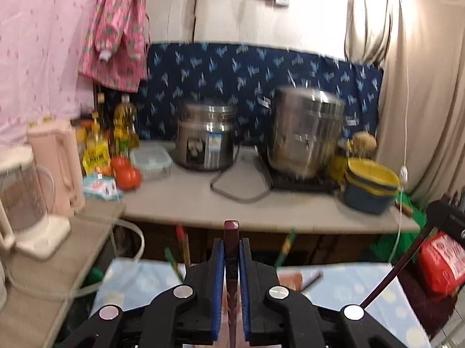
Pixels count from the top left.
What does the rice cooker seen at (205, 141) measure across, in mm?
219 millimeters
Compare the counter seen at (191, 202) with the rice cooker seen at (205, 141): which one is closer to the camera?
the counter
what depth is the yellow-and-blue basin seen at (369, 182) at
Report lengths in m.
0.732 meters
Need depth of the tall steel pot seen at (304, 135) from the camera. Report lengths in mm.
798 millimeters
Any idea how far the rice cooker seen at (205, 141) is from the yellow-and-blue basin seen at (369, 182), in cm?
60.5 centimeters
